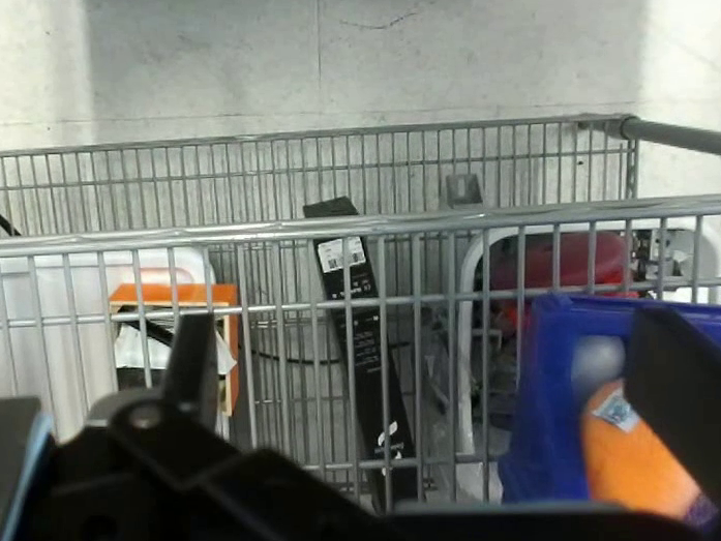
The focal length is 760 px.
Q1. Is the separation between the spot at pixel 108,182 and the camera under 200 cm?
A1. yes

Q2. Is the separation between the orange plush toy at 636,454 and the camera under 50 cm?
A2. yes

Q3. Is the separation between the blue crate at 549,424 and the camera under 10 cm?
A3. no

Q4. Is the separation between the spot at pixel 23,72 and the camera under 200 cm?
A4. yes

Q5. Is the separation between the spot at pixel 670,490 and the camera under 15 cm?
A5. no

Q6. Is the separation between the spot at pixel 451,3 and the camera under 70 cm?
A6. no

